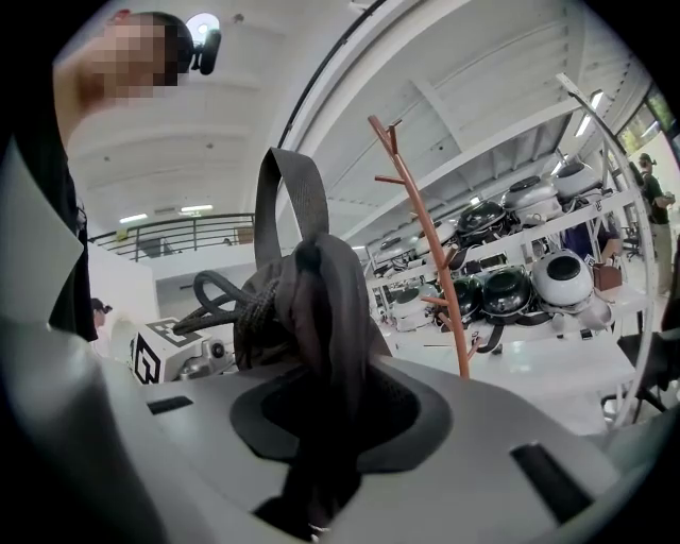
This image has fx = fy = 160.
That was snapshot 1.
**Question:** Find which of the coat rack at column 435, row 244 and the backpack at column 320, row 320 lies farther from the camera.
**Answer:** The coat rack is more distant.

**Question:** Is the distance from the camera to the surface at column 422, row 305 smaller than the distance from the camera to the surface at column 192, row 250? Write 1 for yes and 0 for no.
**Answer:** 1

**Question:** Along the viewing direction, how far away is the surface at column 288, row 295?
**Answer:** The camera is 9.0 centimeters from the surface at column 288, row 295.

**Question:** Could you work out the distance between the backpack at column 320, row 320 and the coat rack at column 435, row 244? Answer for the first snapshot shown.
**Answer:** I'd say 46.8 centimeters.

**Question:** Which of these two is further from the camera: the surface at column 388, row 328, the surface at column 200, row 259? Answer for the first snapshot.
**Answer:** Farther: the surface at column 200, row 259

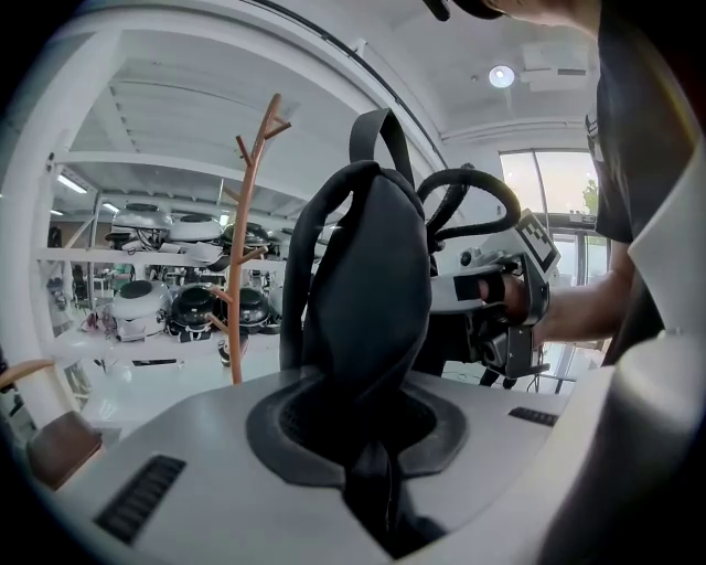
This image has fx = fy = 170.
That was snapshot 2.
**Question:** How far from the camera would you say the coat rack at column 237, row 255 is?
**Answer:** It's 41.5 centimeters away.

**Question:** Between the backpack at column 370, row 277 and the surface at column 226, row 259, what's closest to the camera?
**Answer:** Looks like the backpack at column 370, row 277.

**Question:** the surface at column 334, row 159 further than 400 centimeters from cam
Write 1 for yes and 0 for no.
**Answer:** 0

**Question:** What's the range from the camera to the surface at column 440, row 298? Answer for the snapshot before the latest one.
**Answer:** Estimated at 105.3 centimeters.

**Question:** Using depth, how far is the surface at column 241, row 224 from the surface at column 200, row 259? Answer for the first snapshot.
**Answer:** It comes to 137.7 centimeters.

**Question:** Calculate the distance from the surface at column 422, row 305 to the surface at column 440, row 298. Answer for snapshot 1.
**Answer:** Straight line: 15.0 centimeters.

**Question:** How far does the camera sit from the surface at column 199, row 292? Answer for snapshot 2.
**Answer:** 79.8 centimeters or so.

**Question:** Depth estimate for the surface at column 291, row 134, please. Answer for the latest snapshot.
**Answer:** Close to 149.4 centimeters.

